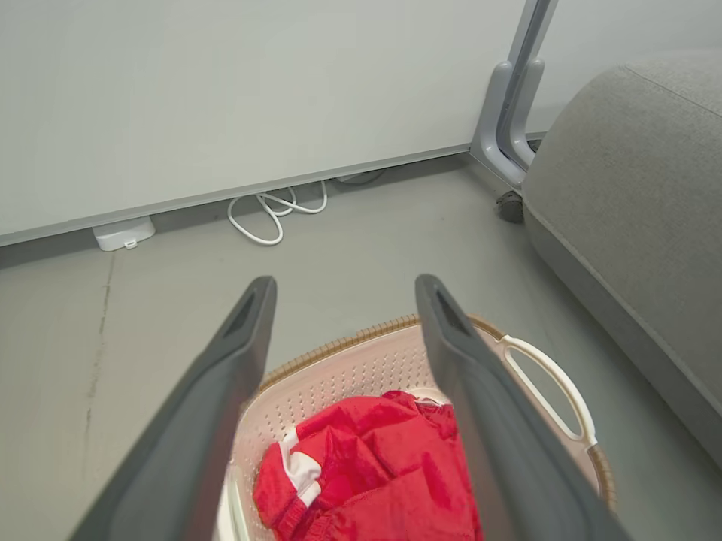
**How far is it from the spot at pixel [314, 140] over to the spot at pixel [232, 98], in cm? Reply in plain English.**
Somewhere around 14.9 centimeters.

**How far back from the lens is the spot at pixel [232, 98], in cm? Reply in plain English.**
Maybe 51.4 centimeters.

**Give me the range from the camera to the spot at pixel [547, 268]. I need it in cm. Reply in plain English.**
Somewhere near 64.2 centimeters.

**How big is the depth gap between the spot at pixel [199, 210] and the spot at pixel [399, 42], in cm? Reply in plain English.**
My estimate is 15.0 centimeters.

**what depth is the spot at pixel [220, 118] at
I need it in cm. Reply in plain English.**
The spot at pixel [220, 118] sits about 52.7 centimeters away.

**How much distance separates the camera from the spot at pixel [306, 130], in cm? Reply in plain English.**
I'd say 59.6 centimeters.

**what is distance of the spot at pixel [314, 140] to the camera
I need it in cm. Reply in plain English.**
It's roughly 61.5 centimeters from the lens.

